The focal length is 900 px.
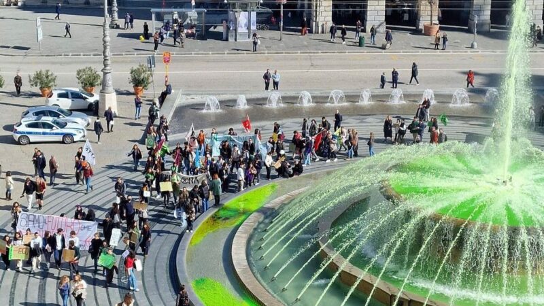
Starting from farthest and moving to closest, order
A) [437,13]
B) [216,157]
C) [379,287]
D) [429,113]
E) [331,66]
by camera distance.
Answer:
[437,13]
[331,66]
[429,113]
[216,157]
[379,287]

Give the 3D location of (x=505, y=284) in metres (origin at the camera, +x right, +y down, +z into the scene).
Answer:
(5.97, 3.37, 22.97)

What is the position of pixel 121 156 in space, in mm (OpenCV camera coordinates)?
(-6290, 156, 37500)

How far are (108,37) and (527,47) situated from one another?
102 ft

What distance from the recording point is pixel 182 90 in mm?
49531

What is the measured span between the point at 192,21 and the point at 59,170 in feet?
107

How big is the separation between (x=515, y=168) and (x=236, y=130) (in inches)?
646

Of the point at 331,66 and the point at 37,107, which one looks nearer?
the point at 37,107

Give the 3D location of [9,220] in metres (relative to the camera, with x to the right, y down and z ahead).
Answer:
(-8.74, 2.25, 29.88)

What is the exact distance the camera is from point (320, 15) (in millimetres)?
66938

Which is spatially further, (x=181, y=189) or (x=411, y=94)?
(x=411, y=94)

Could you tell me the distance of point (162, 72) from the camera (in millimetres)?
54375

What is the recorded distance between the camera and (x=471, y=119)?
44469 millimetres

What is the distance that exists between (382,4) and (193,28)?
14259 millimetres

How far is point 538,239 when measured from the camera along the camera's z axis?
2283 centimetres

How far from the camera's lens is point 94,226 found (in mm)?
26562

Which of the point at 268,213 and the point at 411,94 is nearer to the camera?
the point at 268,213

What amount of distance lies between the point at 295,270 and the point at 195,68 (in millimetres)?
32682

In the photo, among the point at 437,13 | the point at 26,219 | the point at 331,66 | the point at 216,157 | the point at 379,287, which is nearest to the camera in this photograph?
the point at 379,287

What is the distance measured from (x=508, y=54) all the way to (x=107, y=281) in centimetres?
1479

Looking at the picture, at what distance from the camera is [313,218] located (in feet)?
92.1

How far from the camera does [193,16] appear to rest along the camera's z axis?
66062mm

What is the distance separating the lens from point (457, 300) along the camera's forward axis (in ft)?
74.1
